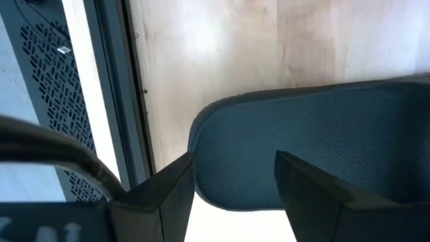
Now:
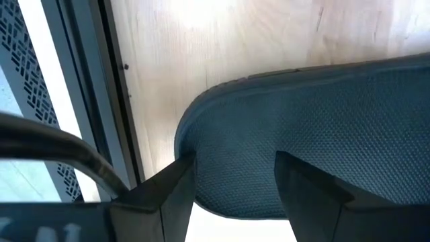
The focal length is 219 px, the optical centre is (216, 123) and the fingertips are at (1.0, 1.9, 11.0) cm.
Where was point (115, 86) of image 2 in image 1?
[138, 105]
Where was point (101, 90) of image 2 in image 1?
[128, 108]
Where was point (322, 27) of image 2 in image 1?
[286, 60]
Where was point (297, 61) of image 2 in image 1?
[271, 84]
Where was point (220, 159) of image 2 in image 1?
[222, 158]
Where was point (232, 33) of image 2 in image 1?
[221, 66]
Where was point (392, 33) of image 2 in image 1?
[336, 64]
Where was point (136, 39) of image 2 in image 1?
[153, 72]
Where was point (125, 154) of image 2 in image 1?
[143, 158]
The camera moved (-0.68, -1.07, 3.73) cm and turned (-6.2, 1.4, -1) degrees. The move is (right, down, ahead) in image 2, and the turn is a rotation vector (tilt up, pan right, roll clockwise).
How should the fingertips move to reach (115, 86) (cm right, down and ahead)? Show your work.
Match in image 1: (138, 105)
Lens distortion: small
With the camera's turn undone = (138, 105) rotated by (6.2, -1.4, 1) degrees = (131, 79)
Disparity in x = 131 - 115 = 16 px
Pixels from centre = 131 - 216 = -85 px
Depth = (focal length * move right - pixels from centre * move ahead) / disparity = (219 * (-0.68) - (-85) * 3.73) / 16 = (-148.92 - (-317.05)) / 16 = 168.13 / 16 = 10.5 cm
Right of the camera = (x - centre x) * depth / focal length = (115 - 216) * 10.5 / 219 = -4.8 cm
Down from the camera = (y - centre y) * depth / focal length = (86 - 123) * 10.5 / 219 = -1.8 cm
From the fingertips = (right, down, depth) - fingertips = (-4.8, -1.8, 10.5) - (1.0, 1.9, 11.0) = (-5.8, -3.7, -0.5) cm
If I closed now, would that point be between the fingertips? no
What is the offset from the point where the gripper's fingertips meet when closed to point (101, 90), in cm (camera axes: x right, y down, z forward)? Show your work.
Match in image 1: (128, 108)
Lens distortion: small
With the camera's turn undone = (128, 108) rotated by (6.2, -1.4, 1) degrees = (121, 82)
Disparity in x = 121 - 101 = 20 px
Pixels from centre = 121 - 216 = -95 px
Depth = (focal length * move right - pixels from centre * move ahead) / disparity = (219 * (-0.68) - (-95) * 3.73) / 20 = (-148.92 - (-354.35)) / 20 = 205.43 / 20 = 10.3 cm
Right of the camera = (x - centre x) * depth / focal length = (101 - 216) * 10.3 / 219 = -5.4 cm
Down from the camera = (y - centre y) * depth / focal length = (90 - 123) * 10.3 / 219 = -1.6 cm
From the fingertips = (right, down, depth) - fingertips = (-5.4, -1.6, 10.3) - (1.0, 1.9, 11.0) = (-6.4, -3.5, -0.7) cm
If I closed now, would that point be between the fingertips? no
